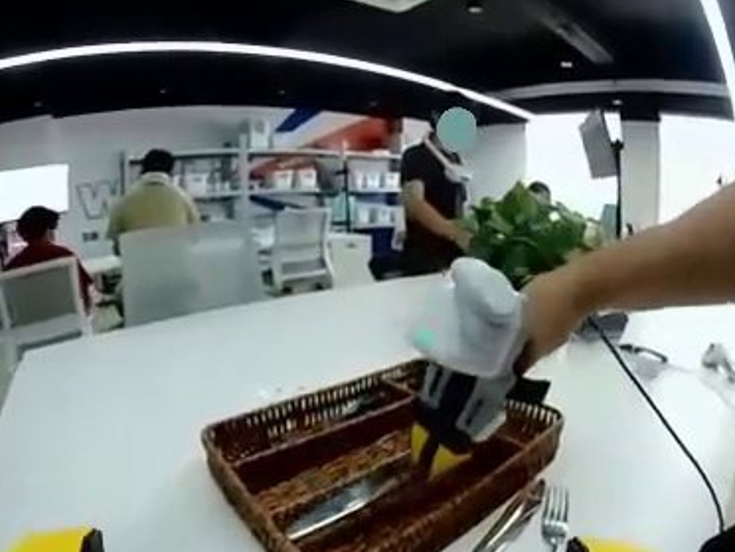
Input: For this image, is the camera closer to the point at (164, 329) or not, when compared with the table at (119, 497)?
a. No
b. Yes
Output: a
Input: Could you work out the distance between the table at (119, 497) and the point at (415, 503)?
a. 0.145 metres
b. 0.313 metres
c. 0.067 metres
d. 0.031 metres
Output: b
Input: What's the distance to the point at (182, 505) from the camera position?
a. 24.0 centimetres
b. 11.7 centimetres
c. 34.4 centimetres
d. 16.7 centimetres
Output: c
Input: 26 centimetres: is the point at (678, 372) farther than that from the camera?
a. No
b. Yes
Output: b
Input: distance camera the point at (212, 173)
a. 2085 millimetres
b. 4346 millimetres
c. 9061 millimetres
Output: b
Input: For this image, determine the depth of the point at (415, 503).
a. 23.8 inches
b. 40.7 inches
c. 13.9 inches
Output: c
